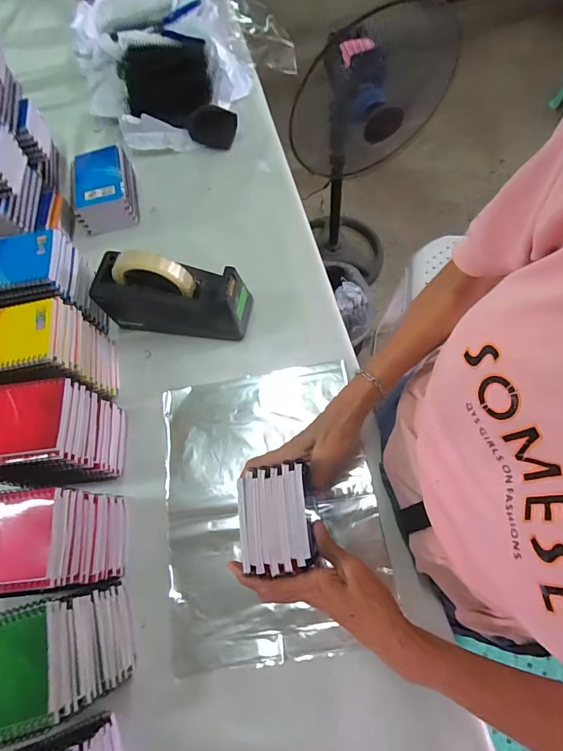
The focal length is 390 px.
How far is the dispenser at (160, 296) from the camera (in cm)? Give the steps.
Opposite edges: (90, 286), (252, 308)
Real span ≈ 22.8 cm
Span in pixels = sqrt((252 - 90)^2 + (308 - 286)^2) = 163 px
Depth = focal length * real span / span in pixels = 390 * 22.8 / 163 = 54.6 cm
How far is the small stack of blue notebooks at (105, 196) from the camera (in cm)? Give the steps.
Opposite edges: (106, 146), (106, 233)
Real span ≈ 14.9 cm
Span in pixels = 233 - 146 = 87 px
Depth = focal length * real span / span in pixels = 390 * 14.9 / 87 = 66.8 cm
